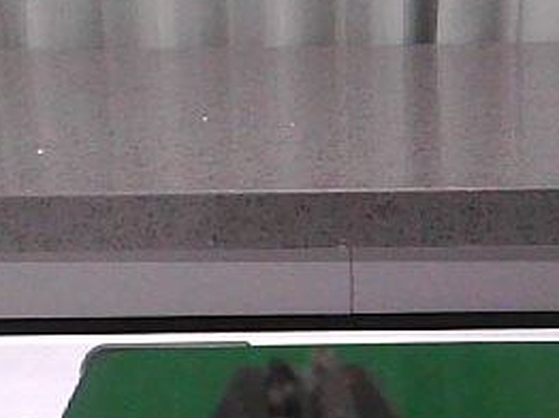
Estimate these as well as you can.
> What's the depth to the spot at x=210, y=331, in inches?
27 inches
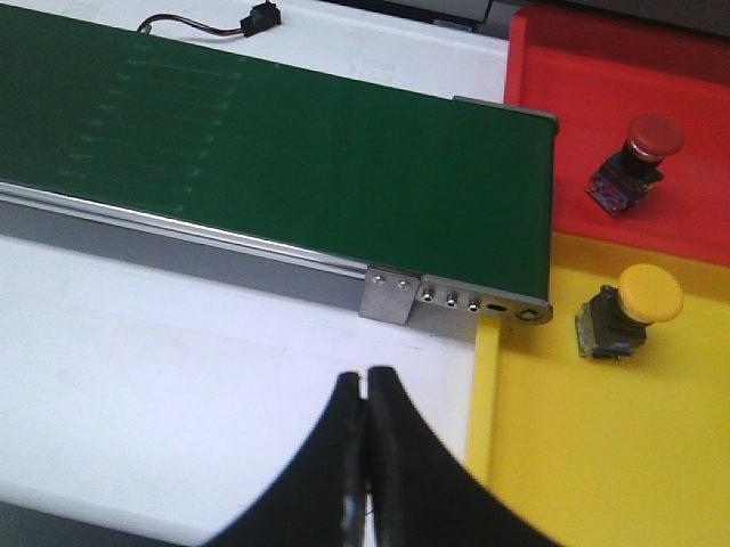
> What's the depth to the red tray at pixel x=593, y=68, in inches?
21 inches
